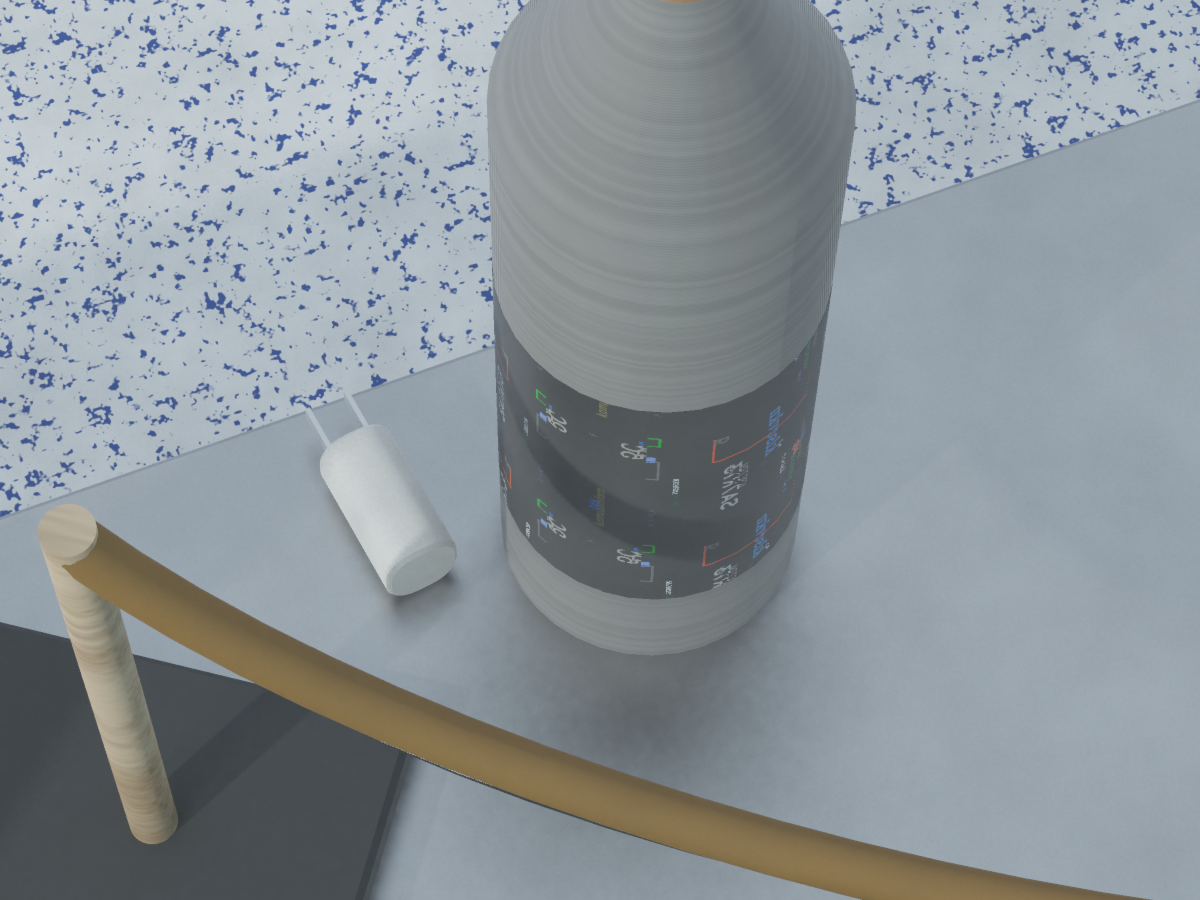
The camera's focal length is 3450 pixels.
> Depth estimate for point (355,229), please. Report lengths in centimeters.
The depth is 181 cm.
> Where along the depth axis is the charger located at (385,505), counting from the camera (centimeters)?
Roughly 100 cm.
> Give me the range from the camera to point (935,387). Report lengths in centimeters.
I'd estimate 105 cm.
> What's the camera depth reading for point (823,287) (centimeters)?
Looks like 86 cm.
> What's the depth of point (967,173) in this frame (centimeters)?
Close to 182 cm.
> How do point (822,868) and point (1195,137) compare, which is closer to the camera?
Closer: point (822,868)
> What's the depth to point (321,852) (centimeters)?
I'd say 96 cm.
> I need the actual distance from point (355,229) to the charger located at (385,505), not the on-screen one. Report lengths in centimeters.
Roughly 82 cm in a straight line.
